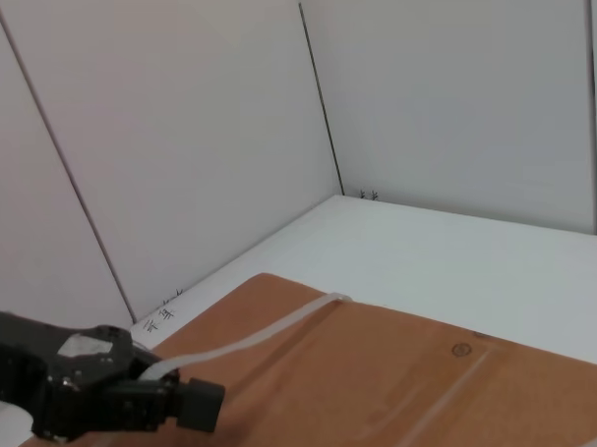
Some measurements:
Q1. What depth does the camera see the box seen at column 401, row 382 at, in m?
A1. Approximately 0.54 meters.

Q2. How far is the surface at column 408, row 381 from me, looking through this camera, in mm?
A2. That's 534 millimeters.

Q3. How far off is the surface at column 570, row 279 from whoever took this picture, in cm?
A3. Maybe 63 centimeters.

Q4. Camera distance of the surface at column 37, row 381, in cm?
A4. I'd say 41 centimeters.

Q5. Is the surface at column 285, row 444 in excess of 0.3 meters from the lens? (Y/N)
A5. Y

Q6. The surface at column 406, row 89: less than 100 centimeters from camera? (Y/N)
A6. Y

